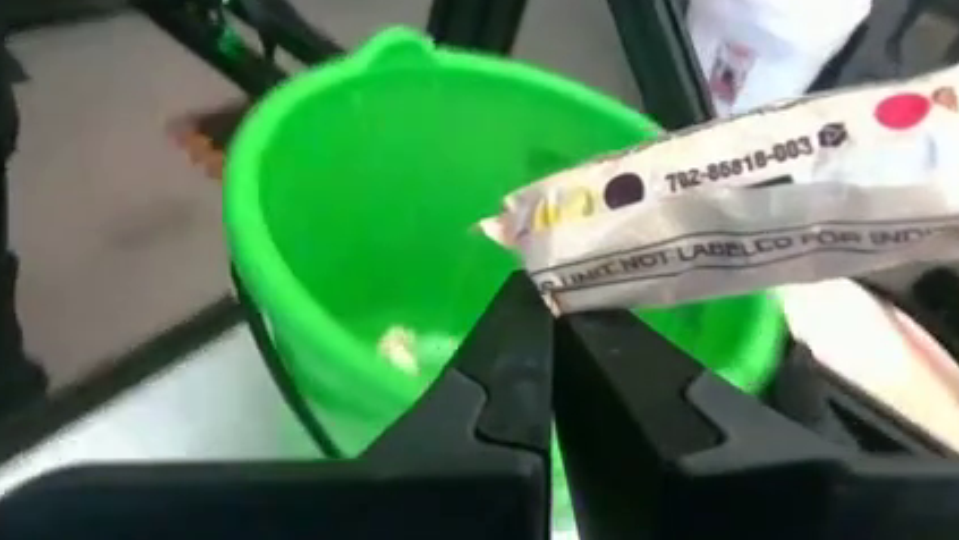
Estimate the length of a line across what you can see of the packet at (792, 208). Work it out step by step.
Actual span ≈ 2.2 cm
Opposite edges: (781, 105), (800, 281)
Span in the image = √((800 - 781)² + (281 - 105)²) = 177 px
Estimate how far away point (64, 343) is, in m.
1.22
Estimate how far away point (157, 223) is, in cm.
148.3
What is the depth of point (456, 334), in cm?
32.0
